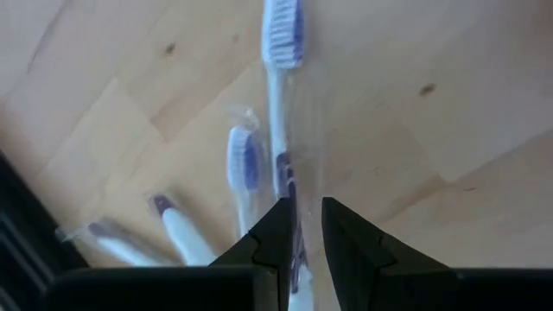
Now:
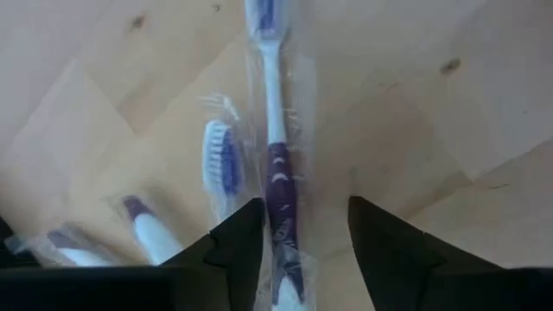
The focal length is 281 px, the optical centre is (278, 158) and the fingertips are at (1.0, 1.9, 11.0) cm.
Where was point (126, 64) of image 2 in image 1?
[159, 83]
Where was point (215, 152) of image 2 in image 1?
[239, 153]
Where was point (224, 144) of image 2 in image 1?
[246, 147]
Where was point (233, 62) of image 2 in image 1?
[249, 83]
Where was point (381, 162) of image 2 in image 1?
[373, 166]
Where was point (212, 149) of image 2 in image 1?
[236, 150]
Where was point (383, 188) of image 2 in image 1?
[375, 188]
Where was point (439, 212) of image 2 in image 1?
[421, 209]
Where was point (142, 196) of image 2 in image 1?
[167, 195]
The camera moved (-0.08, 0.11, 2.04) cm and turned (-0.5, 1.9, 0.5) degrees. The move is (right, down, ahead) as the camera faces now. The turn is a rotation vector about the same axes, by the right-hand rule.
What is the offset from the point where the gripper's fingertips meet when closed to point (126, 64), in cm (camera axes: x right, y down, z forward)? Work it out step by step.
Same point in image 1: (159, 83)
Lens distortion: small
With the camera's turn undone = (159, 83) rotated by (0.5, -1.9, -0.5) degrees = (147, 80)
Shift in x = 147 - 126 = 21 px
Pixels from centre = 147 - 278 = -131 px
Depth = (focal length * move right - pixels from centre * move ahead) / shift = (281 * (-0.08) - (-131) * 2.04) / 21 = (-22.48 - (-267.24)) / 21 = 244.76 / 21 = 11.7 cm
Right of the camera = (x - centre x) * depth / focal length = (126 - 278) * 11.7 / 281 = -6.3 cm
Down from the camera = (y - centre y) * depth / focal length = (64 - 158) * 11.7 / 281 = -3.9 cm
Offset = (right, down, depth) - fingertips = (-6.3, -3.9, 11.7) - (1.0, 1.9, 11.0) = (-7.3, -5.8, 0.7) cm
Between the fingers? no
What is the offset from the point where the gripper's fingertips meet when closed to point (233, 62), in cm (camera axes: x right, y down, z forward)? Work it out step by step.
Same point in image 1: (249, 83)
Lens distortion: small
With the camera's turn undone = (249, 83) rotated by (0.5, -1.9, -0.5) degrees = (239, 80)
Shift in y = 80 - 62 = 18 px
Pixels from centre = 80 - 158 = -78 px
Depth = (focal length * move down - pixels from centre * move ahead) / shift = (281 * 0.11 - (-78) * 2.04) / 18 = (30.91 - (-159.12)) / 18 = 190.03 / 18 = 10.6 cm
Right of the camera = (x - centre x) * depth / focal length = (233 - 278) * 10.6 / 281 = -1.7 cm
Down from the camera = (y - centre y) * depth / focal length = (62 - 158) * 10.6 / 281 = -3.6 cm
Offset = (right, down, depth) - fingertips = (-1.7, -3.6, 10.6) - (1.0, 1.9, 11.0) = (-2.7, -5.5, -0.4) cm
Between the fingers? no
